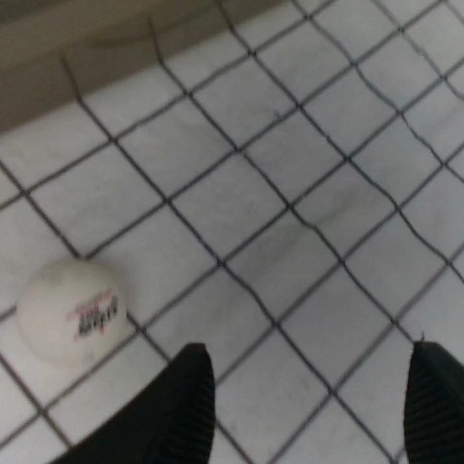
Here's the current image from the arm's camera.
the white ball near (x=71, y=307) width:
4 centimetres
